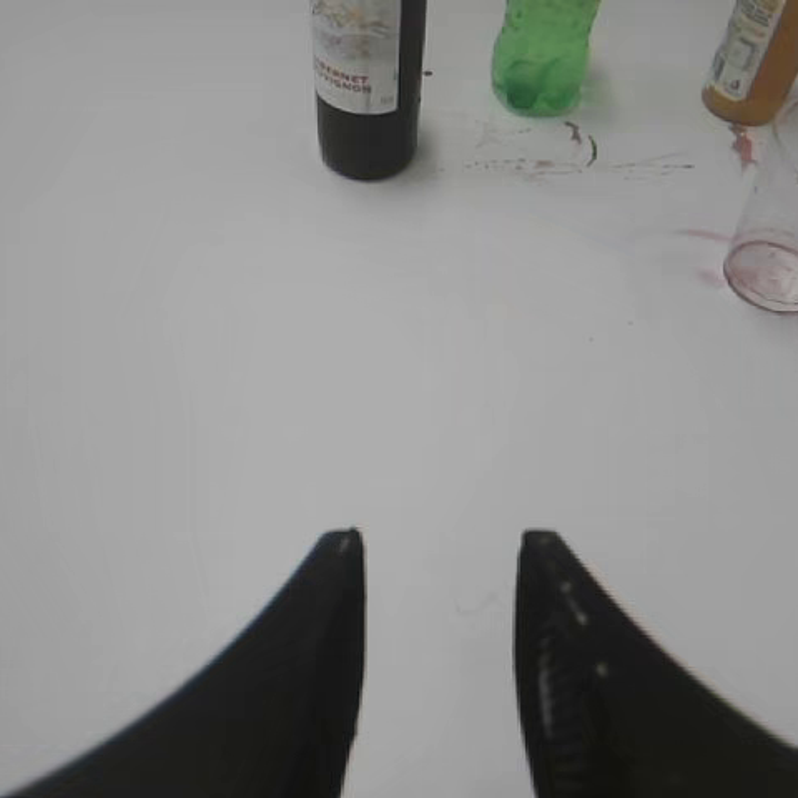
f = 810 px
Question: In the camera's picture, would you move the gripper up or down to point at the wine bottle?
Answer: up

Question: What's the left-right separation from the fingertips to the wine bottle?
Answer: left 1.4 inches

